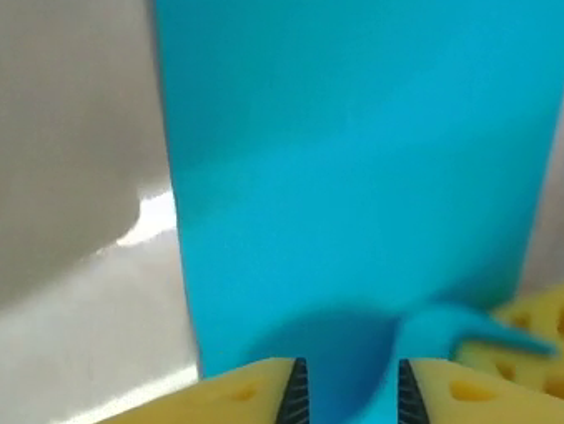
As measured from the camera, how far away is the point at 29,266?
0.323 ft

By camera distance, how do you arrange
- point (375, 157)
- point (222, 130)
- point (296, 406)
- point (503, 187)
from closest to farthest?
1. point (296, 406)
2. point (222, 130)
3. point (375, 157)
4. point (503, 187)

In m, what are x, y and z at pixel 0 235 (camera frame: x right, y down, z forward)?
(-0.038, 0.003, 0.094)

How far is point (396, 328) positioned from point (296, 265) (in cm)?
4.2

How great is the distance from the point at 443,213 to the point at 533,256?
0.05m

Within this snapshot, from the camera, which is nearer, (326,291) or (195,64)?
(195,64)

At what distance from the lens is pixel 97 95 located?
9.1 centimetres

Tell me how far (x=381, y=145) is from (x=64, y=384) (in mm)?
69

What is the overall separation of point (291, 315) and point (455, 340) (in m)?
0.05

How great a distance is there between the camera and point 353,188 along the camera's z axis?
0.13 metres

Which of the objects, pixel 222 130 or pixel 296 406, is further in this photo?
pixel 222 130

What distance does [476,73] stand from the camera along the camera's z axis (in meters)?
0.13

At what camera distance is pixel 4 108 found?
8.6 cm

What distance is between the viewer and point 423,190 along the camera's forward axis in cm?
13.9

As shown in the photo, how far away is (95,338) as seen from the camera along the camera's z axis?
0.11 meters

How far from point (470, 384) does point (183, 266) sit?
53mm

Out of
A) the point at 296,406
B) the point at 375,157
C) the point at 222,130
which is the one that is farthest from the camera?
the point at 375,157

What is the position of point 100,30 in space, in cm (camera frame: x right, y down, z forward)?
(-2.4, -2.4, 8.7)

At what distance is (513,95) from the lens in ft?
0.47

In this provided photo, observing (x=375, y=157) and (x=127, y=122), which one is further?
(x=375, y=157)

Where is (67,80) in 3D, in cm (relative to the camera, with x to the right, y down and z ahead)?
(-2.8, -1.8, 8.8)

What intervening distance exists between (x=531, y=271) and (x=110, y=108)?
13.7 cm

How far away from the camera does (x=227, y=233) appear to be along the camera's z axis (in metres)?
0.12
